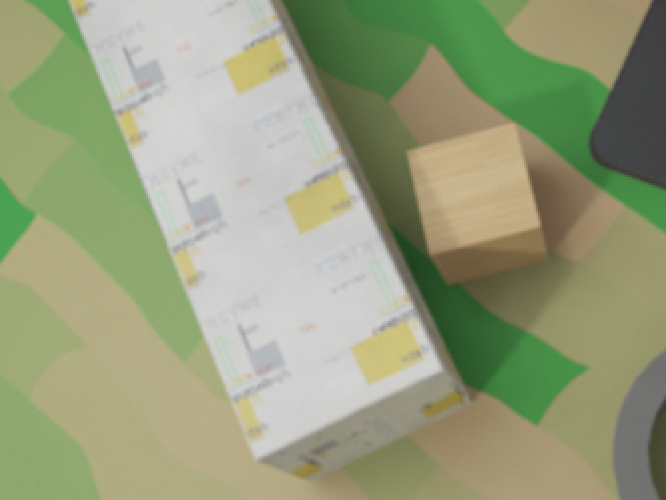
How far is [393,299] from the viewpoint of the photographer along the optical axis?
416 millimetres

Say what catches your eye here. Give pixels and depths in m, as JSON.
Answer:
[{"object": "block", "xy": [477, 204], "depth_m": 0.449}]

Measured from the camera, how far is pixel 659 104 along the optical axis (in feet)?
1.573

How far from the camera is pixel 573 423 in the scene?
458 mm

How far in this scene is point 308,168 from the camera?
43.9cm

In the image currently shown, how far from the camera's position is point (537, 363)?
1.538 feet
